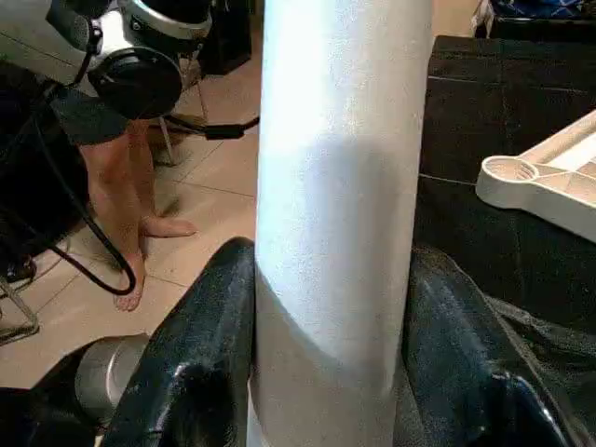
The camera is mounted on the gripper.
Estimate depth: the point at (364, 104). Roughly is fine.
0.07 m.
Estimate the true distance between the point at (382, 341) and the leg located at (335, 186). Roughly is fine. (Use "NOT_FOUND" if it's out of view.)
0.04 m.
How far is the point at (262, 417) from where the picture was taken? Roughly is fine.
0.09 m.
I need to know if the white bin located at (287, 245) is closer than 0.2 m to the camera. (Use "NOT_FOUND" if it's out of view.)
NOT_FOUND
